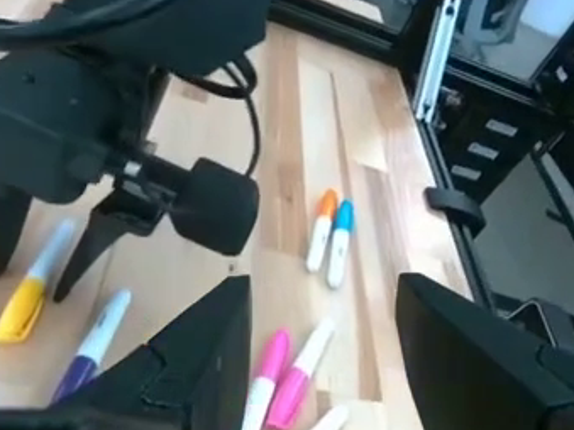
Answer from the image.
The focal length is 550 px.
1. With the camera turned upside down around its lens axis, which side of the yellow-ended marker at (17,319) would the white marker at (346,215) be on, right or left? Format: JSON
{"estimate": "left"}
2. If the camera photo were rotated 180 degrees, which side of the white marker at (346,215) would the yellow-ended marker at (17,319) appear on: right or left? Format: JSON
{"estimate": "right"}
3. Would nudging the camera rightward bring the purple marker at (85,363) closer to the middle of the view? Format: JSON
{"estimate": "no"}
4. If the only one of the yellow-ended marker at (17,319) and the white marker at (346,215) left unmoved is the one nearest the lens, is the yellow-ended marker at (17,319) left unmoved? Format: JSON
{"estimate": "yes"}
